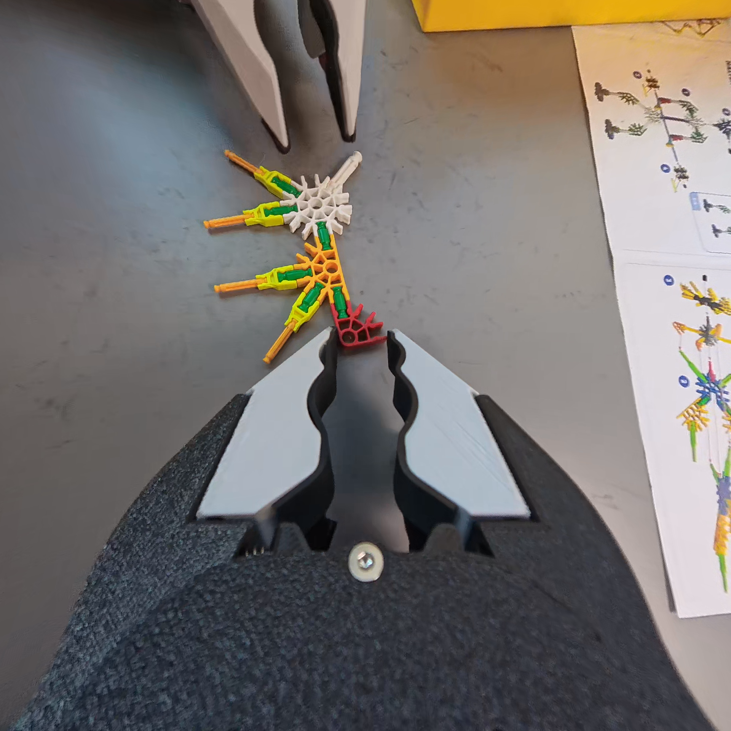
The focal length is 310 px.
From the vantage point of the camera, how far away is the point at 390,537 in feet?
0.458

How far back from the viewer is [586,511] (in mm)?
64

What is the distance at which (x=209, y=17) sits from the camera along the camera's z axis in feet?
0.391

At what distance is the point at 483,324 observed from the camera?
0.550 feet

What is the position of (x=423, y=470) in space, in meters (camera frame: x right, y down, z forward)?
(0.014, 0.025, 0.072)

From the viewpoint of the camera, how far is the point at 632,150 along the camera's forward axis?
206 millimetres

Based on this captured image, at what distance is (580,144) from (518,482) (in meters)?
0.242

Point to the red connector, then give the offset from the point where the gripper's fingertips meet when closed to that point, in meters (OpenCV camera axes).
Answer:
(358, 330), offset (-0.004, -0.003, -0.001)

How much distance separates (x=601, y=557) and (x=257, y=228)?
18.4 centimetres

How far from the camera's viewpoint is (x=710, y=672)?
0.467ft

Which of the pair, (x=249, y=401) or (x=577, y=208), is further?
(x=577, y=208)

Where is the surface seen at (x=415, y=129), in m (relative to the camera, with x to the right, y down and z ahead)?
(0.031, -0.146, 0.190)

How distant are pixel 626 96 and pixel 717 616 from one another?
31.7 centimetres

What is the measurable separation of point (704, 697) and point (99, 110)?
1.373 ft

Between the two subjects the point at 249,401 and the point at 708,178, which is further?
the point at 708,178

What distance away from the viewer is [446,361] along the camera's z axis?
16.1 centimetres

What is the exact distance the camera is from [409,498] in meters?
0.073

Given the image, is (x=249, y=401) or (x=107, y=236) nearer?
(x=249, y=401)
